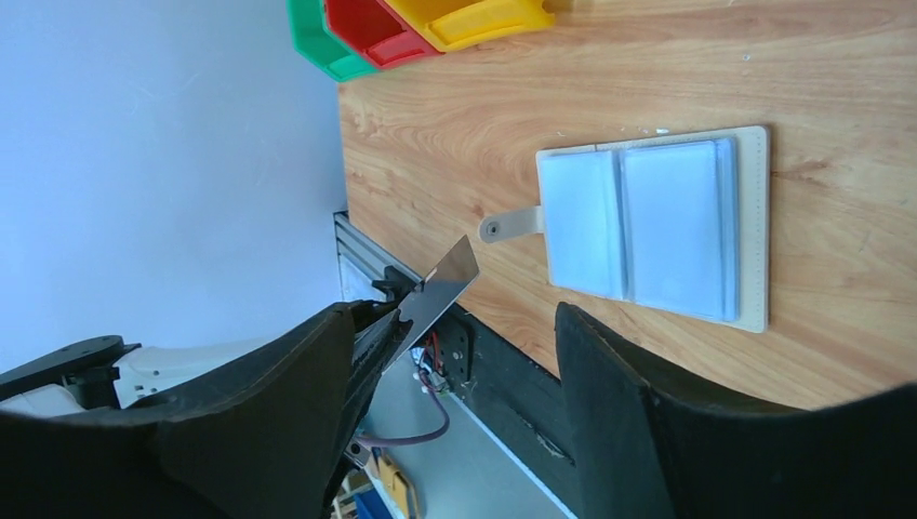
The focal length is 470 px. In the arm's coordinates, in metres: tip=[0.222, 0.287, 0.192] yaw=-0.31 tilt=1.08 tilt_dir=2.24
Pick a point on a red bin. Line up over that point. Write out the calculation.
Red bin: at (373, 31)
Where the gripper would land: (729, 225)
Offset right in the picture ≈ -0.346 m
Offset up in the picture ≈ 0.116 m
Picture right, in the arm's axes = (cos(yaw), sin(yaw)) = (cos(-0.31), sin(-0.31)) = (0.952, -0.305)
Picture up, in the arm's axes = (-sin(yaw), cos(yaw)) = (0.305, 0.952)
Move = offset right · picture right + offset up · picture up = -0.346 · (0.952, -0.305) + 0.116 · (0.305, 0.952) = (-0.294, 0.216) m
New position = tip + move = (0.222, 0.287) + (-0.294, 0.216) = (-0.072, 0.503) m
Length of the move = √((-0.294)² + 0.216²) = 0.365 m
Already lined up (within 0.02 m)? 0.365 ≥ 0.02, so no
